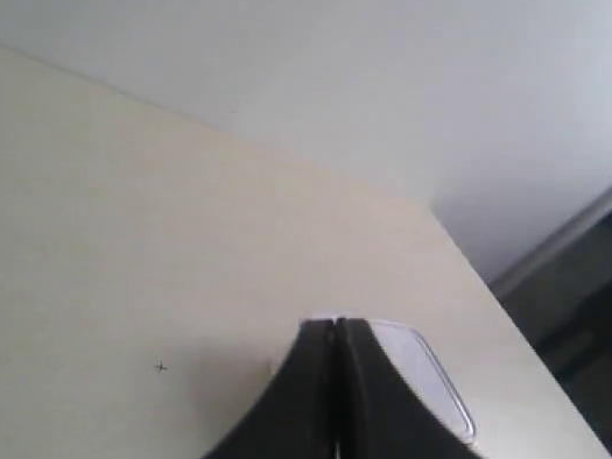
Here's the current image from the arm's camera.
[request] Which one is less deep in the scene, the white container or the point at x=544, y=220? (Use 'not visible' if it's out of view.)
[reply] The white container.
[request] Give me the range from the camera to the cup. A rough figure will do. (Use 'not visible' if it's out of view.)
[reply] not visible
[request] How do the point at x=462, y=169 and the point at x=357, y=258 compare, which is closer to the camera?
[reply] The point at x=357, y=258.
